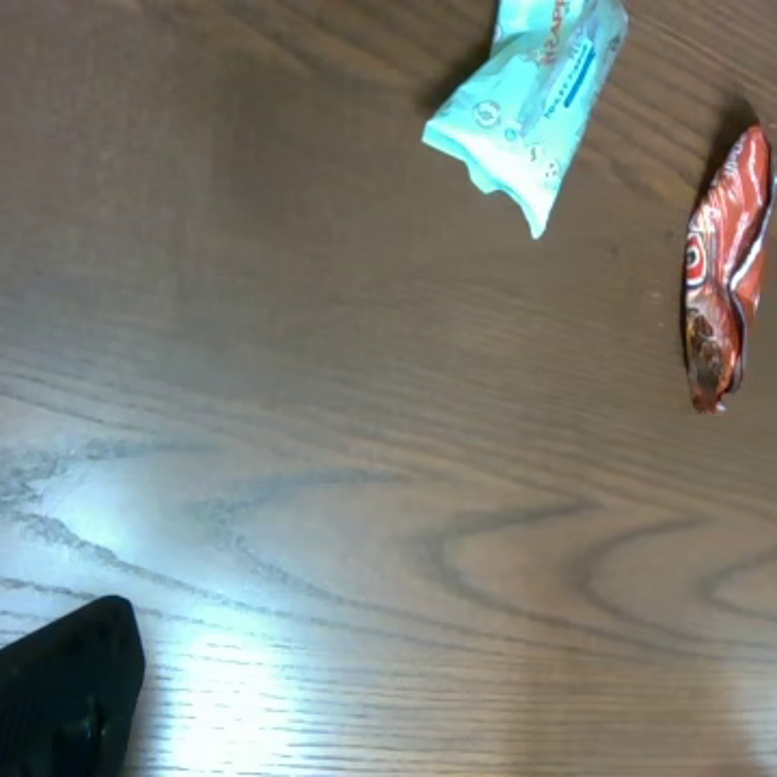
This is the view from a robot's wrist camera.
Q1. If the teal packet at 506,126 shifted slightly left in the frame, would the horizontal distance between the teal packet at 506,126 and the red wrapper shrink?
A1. No

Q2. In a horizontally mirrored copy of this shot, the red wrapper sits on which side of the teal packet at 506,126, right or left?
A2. Left

